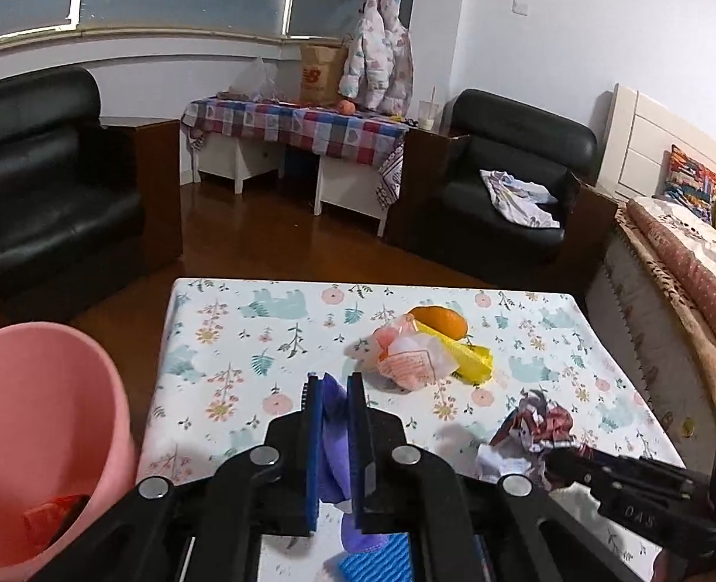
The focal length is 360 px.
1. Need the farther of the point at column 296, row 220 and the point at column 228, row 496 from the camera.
The point at column 296, row 220
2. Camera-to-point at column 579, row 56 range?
About 1.37m
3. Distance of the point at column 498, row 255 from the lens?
About 1.36m
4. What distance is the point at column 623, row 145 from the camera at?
About 1.37m
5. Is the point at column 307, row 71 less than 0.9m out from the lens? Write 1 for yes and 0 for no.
0
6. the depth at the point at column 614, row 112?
About 1.31m
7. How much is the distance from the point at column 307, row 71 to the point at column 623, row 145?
About 1.72m
